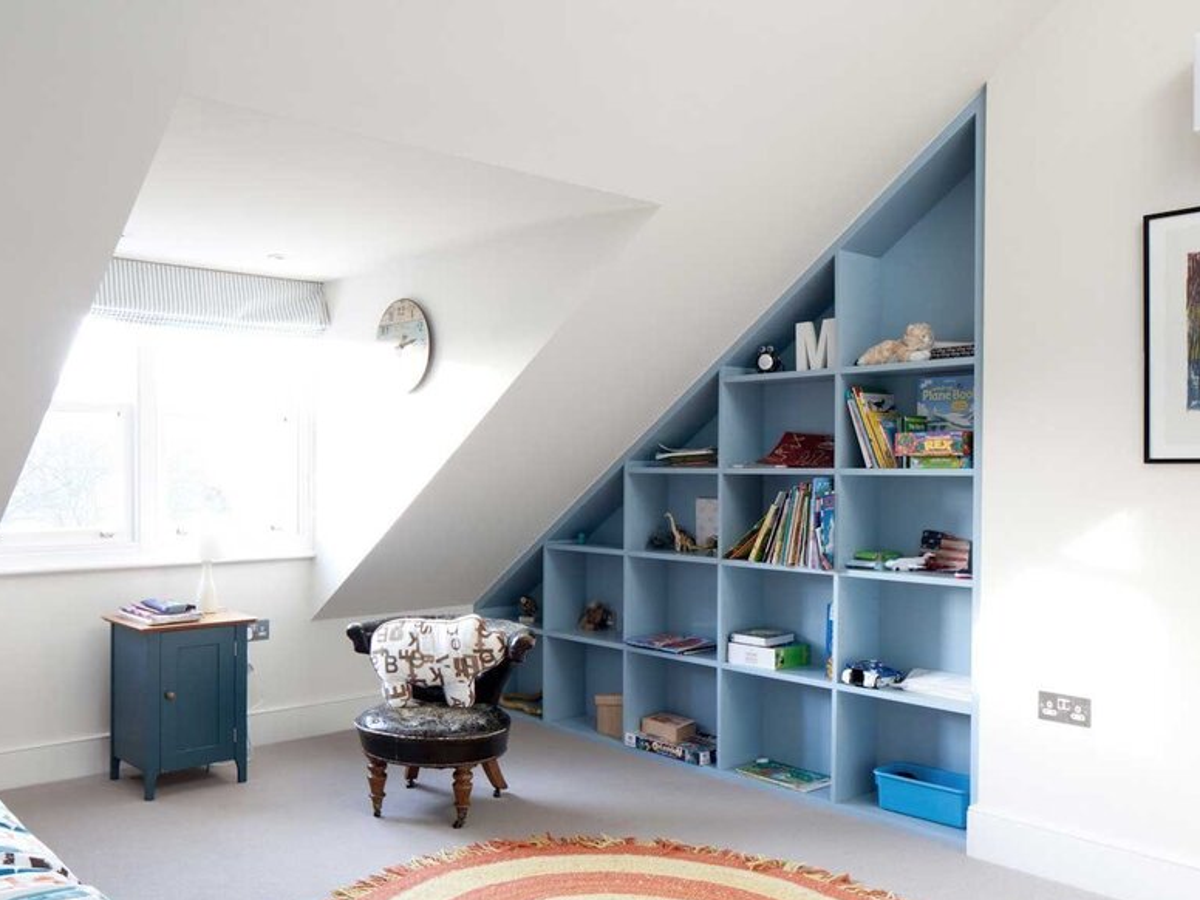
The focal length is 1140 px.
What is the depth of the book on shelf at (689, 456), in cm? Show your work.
Edge pixels: (652, 455), (718, 457)
Actual span ≈ 26.8 cm
Apparent span = sqrt((718 - 652)^2 + (457 - 455)^2) = 66 px
Distance = focal length * actual span / apparent span = 1140 * 26.8 / 66 = 462.9 cm
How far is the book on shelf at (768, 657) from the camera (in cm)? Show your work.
Edge pixels: (727, 657), (810, 657)
Actual span ≈ 32.0 cm
Apparent span = 810 - 727 = 83 px
Distance = focal length * actual span / apparent span = 1140 * 32.0 / 83 = 439.5 cm
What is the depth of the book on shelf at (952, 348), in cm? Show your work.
Edge pixels: (930, 350), (975, 348)
Actual span ≈ 14.6 cm
Apparent span = sqrt((975 - 930)^2 + (350 - 348)^2) = 45 px
Distance = focal length * actual span / apparent span = 1140 * 14.6 / 45 = 369.9 cm
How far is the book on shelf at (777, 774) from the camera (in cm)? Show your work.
Edge pixels: (743, 764), (827, 787)
Actual span ≈ 33.2 cm
Apparent span = sqrt((827 - 743)^2 + (787 - 764)^2) = 87 px
Distance = focal length * actual span / apparent span = 1140 * 33.2 / 87 = 435.0 cm
